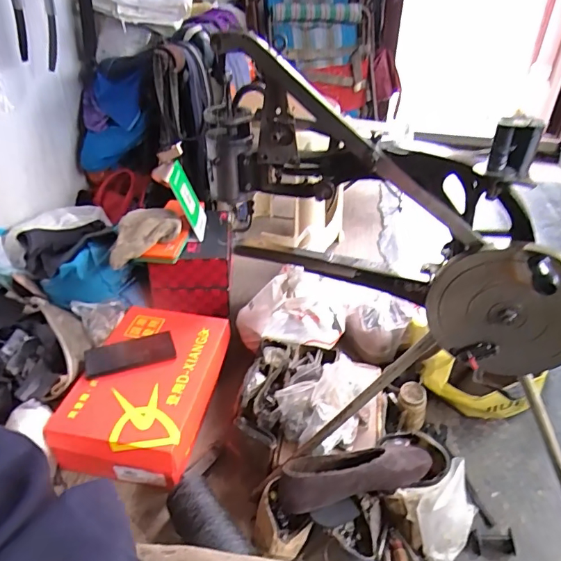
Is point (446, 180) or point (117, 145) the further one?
point (117, 145)

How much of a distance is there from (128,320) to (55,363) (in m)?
0.14

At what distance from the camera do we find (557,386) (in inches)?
35.99

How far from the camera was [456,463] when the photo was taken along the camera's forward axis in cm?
69.8

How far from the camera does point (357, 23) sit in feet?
5.32

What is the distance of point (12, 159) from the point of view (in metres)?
0.94

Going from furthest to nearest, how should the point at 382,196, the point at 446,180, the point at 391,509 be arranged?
the point at 382,196 > the point at 391,509 > the point at 446,180

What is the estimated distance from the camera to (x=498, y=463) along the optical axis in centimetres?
80.0

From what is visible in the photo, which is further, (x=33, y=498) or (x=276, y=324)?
(x=276, y=324)

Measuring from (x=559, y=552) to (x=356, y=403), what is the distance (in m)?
0.40

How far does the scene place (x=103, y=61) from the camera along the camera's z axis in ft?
3.90

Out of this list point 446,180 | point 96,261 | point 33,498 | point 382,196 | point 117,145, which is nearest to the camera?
point 33,498

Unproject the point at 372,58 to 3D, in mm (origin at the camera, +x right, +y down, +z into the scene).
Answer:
(331, -803, 1584)

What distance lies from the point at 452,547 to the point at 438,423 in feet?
0.72

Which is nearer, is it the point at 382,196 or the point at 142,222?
the point at 142,222

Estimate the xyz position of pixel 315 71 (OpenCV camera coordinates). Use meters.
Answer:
(0.139, -0.818, 1.727)

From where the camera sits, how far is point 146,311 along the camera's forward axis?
3.012 feet

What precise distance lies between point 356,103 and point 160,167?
985mm

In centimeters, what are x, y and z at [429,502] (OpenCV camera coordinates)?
(21.3, 31.6, 66.1)

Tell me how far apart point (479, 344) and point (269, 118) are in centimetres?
34.9

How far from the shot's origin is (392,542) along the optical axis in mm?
694

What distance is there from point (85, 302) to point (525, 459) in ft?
2.82

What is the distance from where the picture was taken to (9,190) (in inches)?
37.94
